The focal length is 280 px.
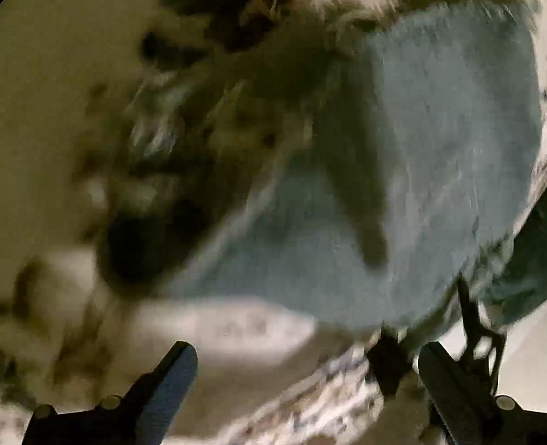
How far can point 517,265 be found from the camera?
3.073 feet

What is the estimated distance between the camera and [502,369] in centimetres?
118.4

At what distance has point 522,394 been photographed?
1013mm

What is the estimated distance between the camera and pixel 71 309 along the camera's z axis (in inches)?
5.93

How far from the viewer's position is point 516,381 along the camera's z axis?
1.08m

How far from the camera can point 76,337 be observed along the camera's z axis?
161 millimetres

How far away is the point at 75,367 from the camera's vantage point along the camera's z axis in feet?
0.56

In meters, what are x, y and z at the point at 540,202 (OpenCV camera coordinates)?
(1.215, -0.151, 0.855)

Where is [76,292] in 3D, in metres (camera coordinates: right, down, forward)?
(-0.132, 0.040, 0.148)

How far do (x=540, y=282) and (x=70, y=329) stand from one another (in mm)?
1903

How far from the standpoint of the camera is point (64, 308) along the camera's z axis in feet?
0.48

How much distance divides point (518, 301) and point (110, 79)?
1846 millimetres
